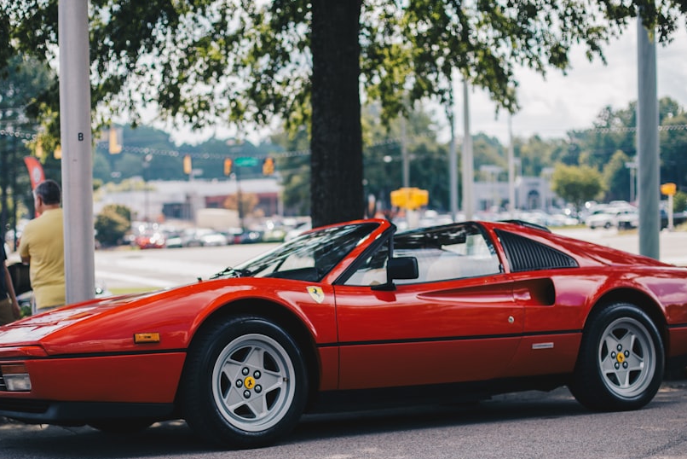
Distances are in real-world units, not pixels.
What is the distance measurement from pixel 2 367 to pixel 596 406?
371cm

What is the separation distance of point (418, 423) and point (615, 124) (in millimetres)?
58011

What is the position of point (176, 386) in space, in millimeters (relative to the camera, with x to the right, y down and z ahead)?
(-855, 807, 4858)

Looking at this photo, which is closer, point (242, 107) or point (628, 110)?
point (242, 107)

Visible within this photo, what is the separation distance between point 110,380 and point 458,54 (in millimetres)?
9932

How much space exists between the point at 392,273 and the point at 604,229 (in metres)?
60.9

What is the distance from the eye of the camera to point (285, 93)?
45.9 feet

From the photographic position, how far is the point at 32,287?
746cm

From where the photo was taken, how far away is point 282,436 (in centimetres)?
506

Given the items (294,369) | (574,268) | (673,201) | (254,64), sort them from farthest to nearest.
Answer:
(673,201) > (254,64) > (574,268) > (294,369)

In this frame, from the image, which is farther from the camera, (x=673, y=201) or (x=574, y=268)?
(x=673, y=201)

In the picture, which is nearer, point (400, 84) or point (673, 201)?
point (400, 84)

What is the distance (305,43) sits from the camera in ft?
44.3

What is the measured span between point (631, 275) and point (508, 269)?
0.95m

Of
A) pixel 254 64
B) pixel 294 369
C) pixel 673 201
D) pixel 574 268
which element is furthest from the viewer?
pixel 673 201

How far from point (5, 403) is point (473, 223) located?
313cm

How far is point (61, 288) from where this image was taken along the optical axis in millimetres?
7187

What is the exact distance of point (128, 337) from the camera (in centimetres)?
476

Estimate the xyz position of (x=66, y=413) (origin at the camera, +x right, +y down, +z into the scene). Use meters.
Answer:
(-1.38, 0.92, 4.70)

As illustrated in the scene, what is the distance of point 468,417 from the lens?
6.31 m

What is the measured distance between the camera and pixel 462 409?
6.85 m

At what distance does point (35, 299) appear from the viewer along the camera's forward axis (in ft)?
24.0

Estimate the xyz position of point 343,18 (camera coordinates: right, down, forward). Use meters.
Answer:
(-0.01, -2.07, 9.40)
